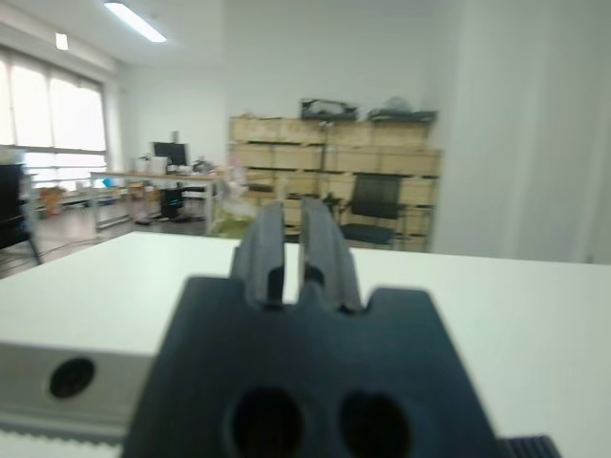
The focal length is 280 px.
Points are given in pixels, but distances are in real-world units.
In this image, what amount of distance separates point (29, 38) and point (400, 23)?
4.588 m

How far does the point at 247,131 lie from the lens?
302.0 centimetres

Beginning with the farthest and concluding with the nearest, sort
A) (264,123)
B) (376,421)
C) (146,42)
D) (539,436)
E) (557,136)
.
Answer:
(146,42) > (264,123) > (557,136) > (539,436) > (376,421)

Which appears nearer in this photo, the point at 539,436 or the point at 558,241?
the point at 539,436

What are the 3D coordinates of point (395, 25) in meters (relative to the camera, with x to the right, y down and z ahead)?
(1.000, -1.970, 2.674)

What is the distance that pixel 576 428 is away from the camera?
21.6cm

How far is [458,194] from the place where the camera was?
2.407 meters

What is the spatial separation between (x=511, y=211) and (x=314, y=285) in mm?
2875

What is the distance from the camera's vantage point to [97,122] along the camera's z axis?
16.009 ft

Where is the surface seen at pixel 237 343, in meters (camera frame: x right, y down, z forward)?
(-0.010, 0.020, 0.051)

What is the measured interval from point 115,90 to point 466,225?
18.870 ft

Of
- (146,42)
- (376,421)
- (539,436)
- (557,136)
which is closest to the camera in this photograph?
(376,421)

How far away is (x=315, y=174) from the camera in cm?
300.9

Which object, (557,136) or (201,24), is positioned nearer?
(557,136)

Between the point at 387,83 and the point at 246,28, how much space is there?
1537 mm

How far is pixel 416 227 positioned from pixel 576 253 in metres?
1.243

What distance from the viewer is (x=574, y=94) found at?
2051 mm

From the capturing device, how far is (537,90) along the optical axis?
2.109 meters

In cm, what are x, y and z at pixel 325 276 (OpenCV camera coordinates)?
(0.9, 1.2, 7.3)

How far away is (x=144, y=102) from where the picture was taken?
192.74 inches

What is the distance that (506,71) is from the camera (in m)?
2.100
